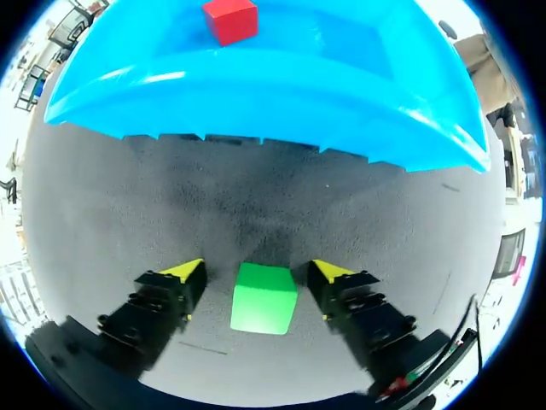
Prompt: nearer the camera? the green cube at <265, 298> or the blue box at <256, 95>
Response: blue box

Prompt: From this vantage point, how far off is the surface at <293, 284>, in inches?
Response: 3.2

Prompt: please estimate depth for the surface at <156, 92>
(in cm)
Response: 4.0

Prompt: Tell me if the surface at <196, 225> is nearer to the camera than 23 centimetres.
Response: yes

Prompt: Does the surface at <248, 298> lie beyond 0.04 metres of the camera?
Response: yes

